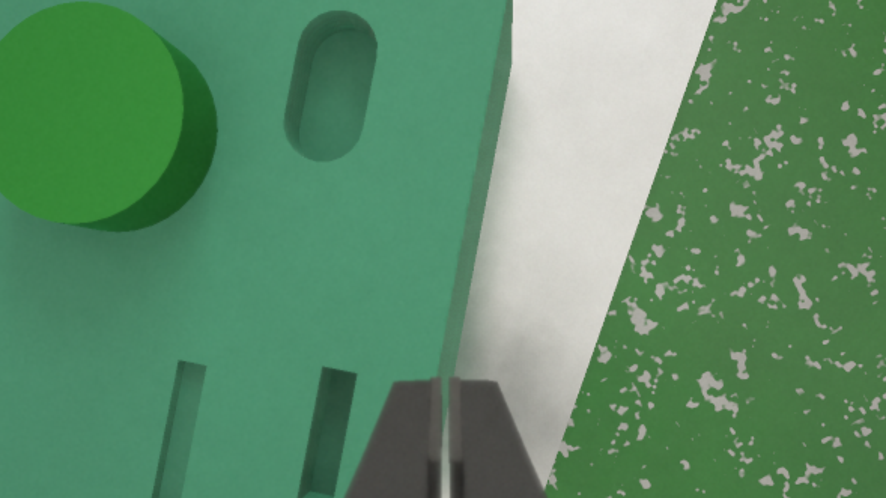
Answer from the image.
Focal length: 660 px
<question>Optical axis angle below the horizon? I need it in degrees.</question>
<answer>approximately 83°</answer>
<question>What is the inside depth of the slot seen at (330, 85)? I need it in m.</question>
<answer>approximately 0.012 m</answer>
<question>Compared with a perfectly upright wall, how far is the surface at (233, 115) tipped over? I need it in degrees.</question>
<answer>approximately 90°</answer>
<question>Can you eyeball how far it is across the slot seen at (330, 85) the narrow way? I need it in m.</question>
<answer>approximately 0.020 m</answer>
